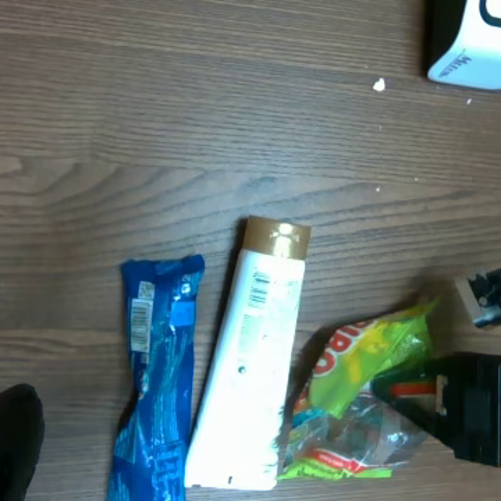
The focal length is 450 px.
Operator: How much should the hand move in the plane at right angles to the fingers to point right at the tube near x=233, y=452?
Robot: 0.031 meters left and 0.216 meters down to line up with the tube near x=233, y=452.
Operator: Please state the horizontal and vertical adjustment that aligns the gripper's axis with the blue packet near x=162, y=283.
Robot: Aligning the claw with the blue packet near x=162, y=283 in the gripper's own frame takes 0.078 meters left and 0.088 meters down.
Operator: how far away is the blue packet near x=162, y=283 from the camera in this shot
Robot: It's 0.319 meters away.
